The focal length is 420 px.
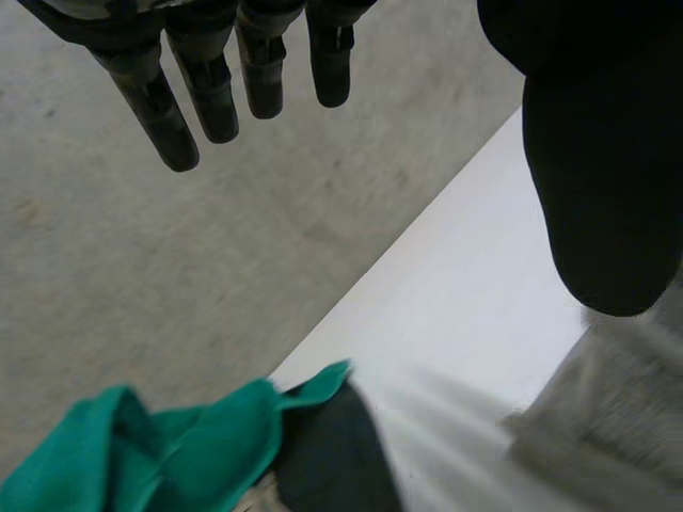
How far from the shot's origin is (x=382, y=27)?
74.3cm

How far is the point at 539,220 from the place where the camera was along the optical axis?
416 millimetres

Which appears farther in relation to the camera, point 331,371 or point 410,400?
point 331,371

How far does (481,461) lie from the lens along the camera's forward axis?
0.248 metres

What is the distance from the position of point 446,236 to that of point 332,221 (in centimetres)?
21.4

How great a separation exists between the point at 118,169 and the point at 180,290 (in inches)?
7.74

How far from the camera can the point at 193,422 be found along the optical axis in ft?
1.347

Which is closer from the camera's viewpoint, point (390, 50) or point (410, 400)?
point (410, 400)

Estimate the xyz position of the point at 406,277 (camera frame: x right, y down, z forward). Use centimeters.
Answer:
(8.5, 2.4, 55.9)

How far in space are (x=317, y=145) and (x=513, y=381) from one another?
20.73 inches

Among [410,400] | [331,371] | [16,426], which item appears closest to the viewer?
[410,400]

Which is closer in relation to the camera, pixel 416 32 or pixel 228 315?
pixel 228 315

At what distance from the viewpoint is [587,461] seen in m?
0.196

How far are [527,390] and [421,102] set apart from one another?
62.6cm

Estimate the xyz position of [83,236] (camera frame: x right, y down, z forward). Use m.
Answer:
(-0.364, -0.033, 0.585)

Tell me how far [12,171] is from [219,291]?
0.317 m

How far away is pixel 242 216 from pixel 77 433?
0.405m

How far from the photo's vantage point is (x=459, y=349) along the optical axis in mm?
348

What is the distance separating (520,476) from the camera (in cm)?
22.3

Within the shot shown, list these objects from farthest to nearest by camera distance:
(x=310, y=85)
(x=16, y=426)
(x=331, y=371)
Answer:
(x=310, y=85) → (x=16, y=426) → (x=331, y=371)

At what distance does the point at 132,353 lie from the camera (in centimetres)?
60.4

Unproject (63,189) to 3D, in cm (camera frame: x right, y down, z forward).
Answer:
(-38.8, -9.8, 57.8)

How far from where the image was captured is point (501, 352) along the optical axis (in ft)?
1.011
